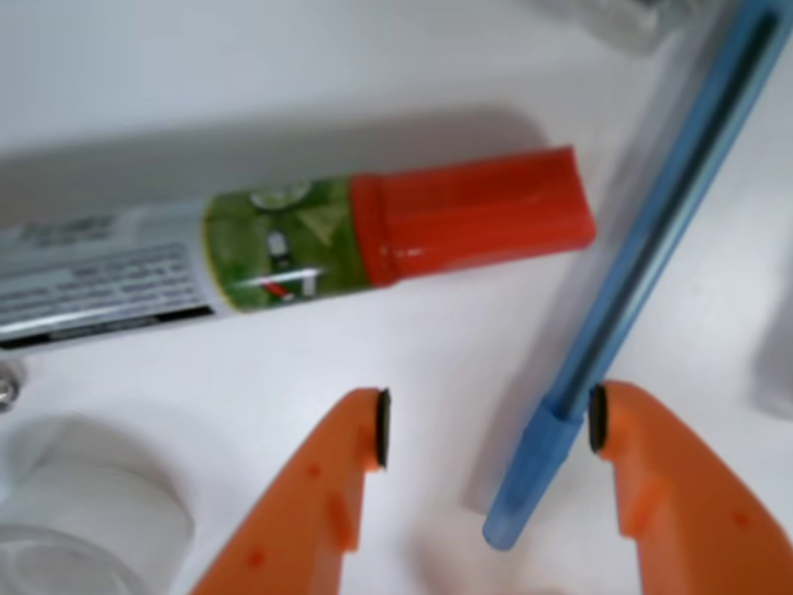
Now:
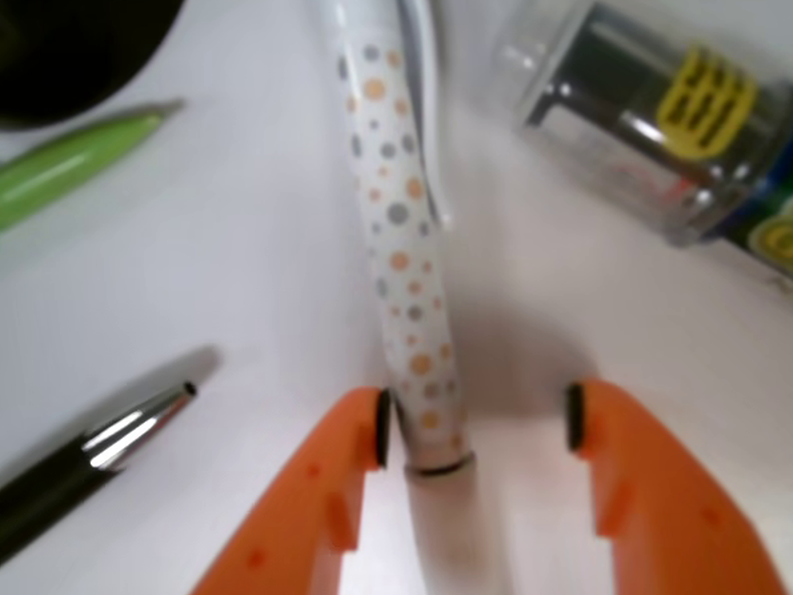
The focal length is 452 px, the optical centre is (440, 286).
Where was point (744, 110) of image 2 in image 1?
out of view
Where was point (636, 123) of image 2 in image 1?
out of view
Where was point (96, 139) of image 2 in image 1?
out of view
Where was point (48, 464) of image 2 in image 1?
out of view
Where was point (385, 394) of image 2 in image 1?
on the gripper
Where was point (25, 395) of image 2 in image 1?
out of view
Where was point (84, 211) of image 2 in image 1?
out of view
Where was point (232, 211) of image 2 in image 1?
out of view
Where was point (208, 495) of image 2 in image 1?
out of view
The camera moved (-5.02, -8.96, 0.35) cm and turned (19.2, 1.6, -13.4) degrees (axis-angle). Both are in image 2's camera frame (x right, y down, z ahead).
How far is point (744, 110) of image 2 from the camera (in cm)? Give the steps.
Same point in image 1: out of view, so can't triangulate
Depth ≈ 4.7 cm
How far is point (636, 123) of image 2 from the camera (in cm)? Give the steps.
Same point in image 1: out of view, so can't triangulate
Depth ≈ 4.9 cm
